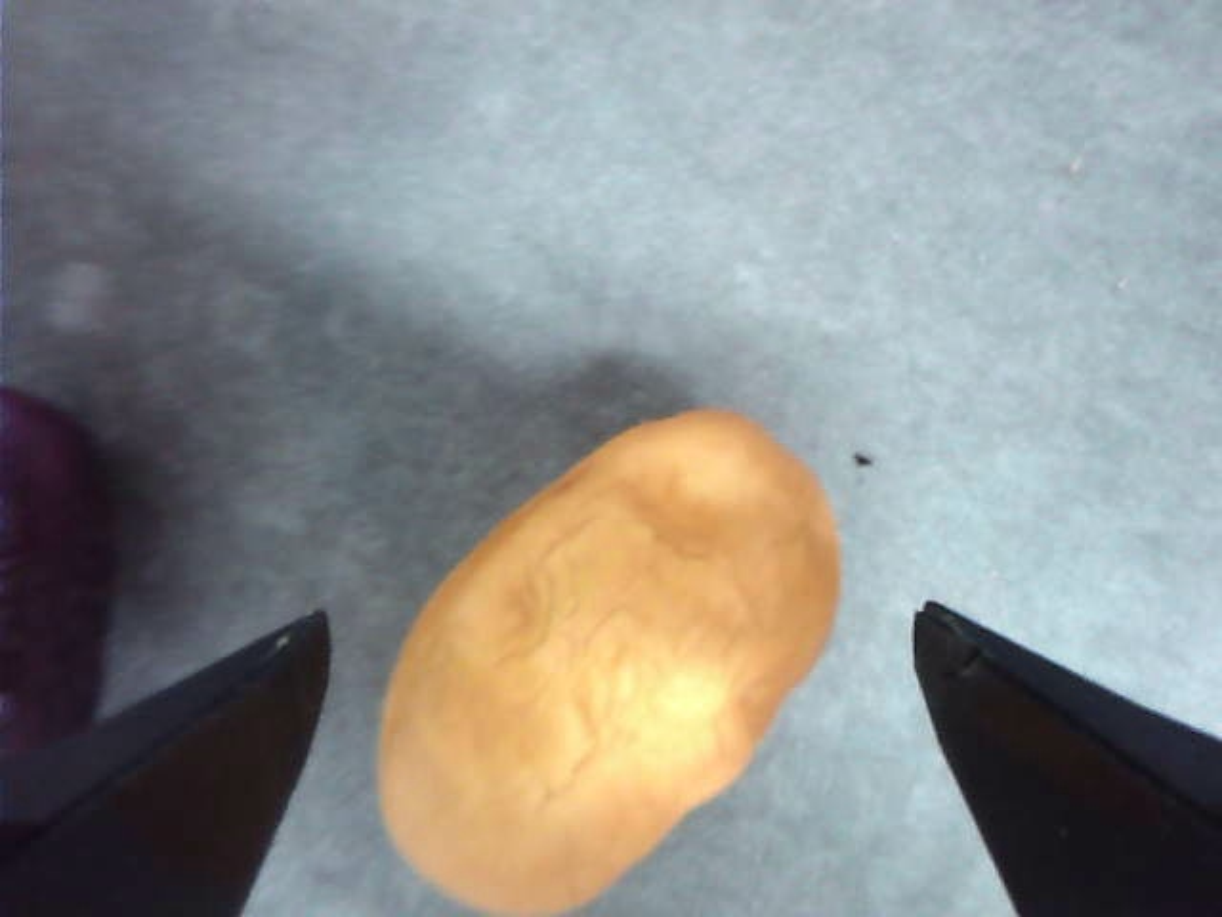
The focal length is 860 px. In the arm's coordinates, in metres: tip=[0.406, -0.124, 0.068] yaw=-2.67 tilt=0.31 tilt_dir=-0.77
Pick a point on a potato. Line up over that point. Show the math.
Potato: at (596, 669)
Where the gripper would land: (625, 633)
Gap right in the image ≈ -0.005 m
Gap up in the image ≈ -0.005 m
Image right, in the arm's axes = (cos(yaw), sin(yaw)) = (cos(-2.67), sin(-2.67)) = (-0.891, -0.454)
Image up, in the arm's axes = (-sin(yaw), cos(yaw)) = (0.454, -0.891)
Move = gap right · image right + gap up · image up = -0.005 · (-0.891, -0.454) + (-0.005) · (0.454, -0.891) = (0.002, 0.007) m
Target = tip + move = (0.406, -0.124) + (0.002, 0.007) = (0.408, -0.117) m
Length of the move = √(0.002² + 0.007²) = 0.007 m
Lined up before moving (within 0.02 m)? 0.007 < 0.02, so yes
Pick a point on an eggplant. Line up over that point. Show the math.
Eggplant: at (58, 514)
Where the gripper would land: (625, 633)
Gap right in the image ≈ -0.112 m
Gap up in the image ≈ 0.013 m
Image right, in the arm's axes = (cos(yaw), sin(yaw)) = (cos(-2.67), sin(-2.67)) = (-0.891, -0.454)
Image up, in the arm's axes = (-sin(yaw), cos(yaw)) = (0.454, -0.891)
Move = gap right · image right + gap up · image up = -0.112 · (-0.891, -0.454) + 0.013 · (0.454, -0.891) = (0.106, 0.039) m
Target = tip + move = (0.406, -0.124) + (0.106, 0.039) = (0.512, -0.085) m
Length of the move = √(0.106² + 0.039²) = 0.113 m
Lined up before moving (within 0.02 m)? 0.113 ≥ 0.02, so no
